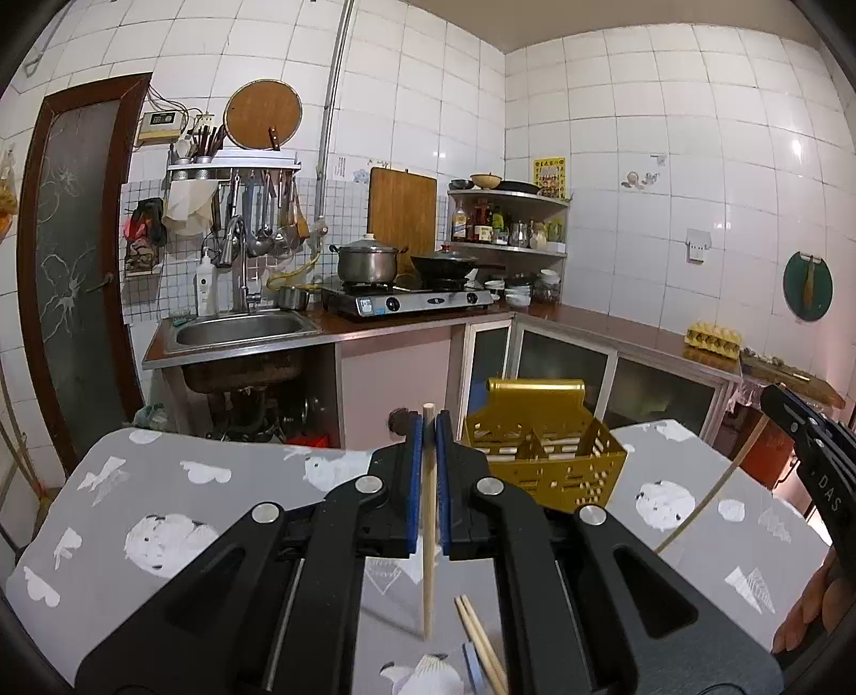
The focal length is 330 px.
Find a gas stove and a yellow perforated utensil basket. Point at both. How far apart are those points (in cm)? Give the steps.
Gas stove: pixel (361, 300), depth ~ 113.8 cm
Yellow perforated utensil basket: pixel (536, 433), depth ~ 32.5 cm
Offset across the image ~ 42.1 cm
Depth offset = 113.8 - 32.5 = 81.3 cm
Distance = sqrt(offset across the image**2 + depth offset**2) = sqrt(42.1**2 + 81.3**2) = 91.6 cm
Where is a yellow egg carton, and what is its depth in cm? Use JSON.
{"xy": [705, 336], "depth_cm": 108.7}
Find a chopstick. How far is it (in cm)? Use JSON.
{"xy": [474, 623], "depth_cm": 20.1}
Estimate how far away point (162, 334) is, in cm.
87.3
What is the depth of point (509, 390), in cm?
31.4
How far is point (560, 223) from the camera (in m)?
1.858
